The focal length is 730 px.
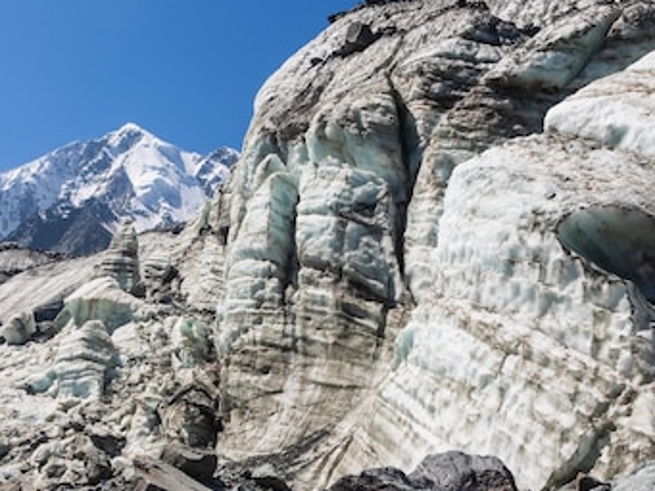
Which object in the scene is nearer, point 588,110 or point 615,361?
point 615,361

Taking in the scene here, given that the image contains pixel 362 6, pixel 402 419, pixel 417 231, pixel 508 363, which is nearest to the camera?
pixel 508 363

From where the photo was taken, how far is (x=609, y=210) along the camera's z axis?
1011 centimetres

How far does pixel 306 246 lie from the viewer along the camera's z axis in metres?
16.7

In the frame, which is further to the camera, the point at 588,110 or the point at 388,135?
the point at 388,135

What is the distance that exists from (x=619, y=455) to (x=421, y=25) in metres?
16.1

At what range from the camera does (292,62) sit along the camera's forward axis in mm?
27574

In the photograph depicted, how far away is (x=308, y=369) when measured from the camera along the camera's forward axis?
15.9 m

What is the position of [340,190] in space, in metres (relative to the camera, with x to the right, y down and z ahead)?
(0.30, -1.27, 16.99)

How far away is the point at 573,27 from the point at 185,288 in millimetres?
16394

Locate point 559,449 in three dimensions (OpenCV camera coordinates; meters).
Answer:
(2.85, 2.52, 9.02)

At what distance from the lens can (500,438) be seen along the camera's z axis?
9833 mm

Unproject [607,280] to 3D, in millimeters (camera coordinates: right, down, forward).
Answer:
(3550, 453, 9369)

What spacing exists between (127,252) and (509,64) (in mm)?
17354

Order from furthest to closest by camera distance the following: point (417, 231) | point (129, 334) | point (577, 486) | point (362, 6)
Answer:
point (362, 6)
point (129, 334)
point (417, 231)
point (577, 486)

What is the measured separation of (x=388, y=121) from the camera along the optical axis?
57.3 ft

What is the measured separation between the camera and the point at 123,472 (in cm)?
1256

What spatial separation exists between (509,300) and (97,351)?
13632 mm

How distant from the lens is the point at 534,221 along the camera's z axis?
34.4ft

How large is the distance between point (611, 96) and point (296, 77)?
1524cm

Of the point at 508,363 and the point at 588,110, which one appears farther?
the point at 588,110

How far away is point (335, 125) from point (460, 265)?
23.3ft

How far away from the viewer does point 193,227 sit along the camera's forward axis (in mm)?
34342
